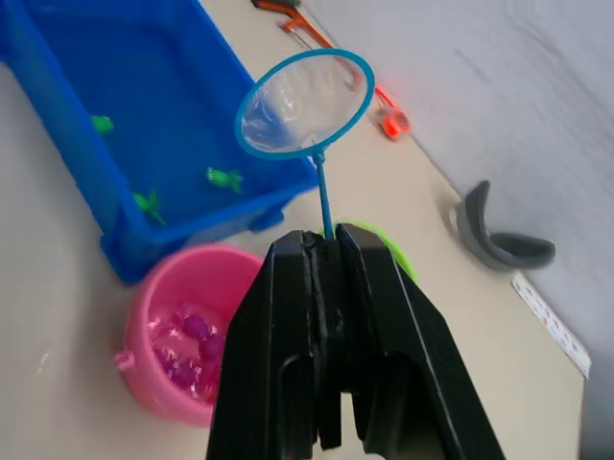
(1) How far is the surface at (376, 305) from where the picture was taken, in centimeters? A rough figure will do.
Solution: 6 centimeters.
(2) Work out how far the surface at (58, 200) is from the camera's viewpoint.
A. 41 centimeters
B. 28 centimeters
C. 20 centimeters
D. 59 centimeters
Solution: B. 28 centimeters
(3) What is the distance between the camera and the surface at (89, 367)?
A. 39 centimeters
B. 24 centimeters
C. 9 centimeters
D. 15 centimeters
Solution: B. 24 centimeters
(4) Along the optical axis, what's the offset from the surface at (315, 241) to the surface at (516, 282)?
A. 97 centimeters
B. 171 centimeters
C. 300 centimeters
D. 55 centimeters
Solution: D. 55 centimeters
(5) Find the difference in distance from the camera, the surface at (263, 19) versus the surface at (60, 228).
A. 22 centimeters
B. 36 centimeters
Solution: B. 36 centimeters
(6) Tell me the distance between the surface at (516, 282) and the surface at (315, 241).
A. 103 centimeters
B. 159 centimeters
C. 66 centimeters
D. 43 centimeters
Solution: C. 66 centimeters
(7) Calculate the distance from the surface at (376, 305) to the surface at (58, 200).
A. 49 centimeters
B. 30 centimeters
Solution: B. 30 centimeters
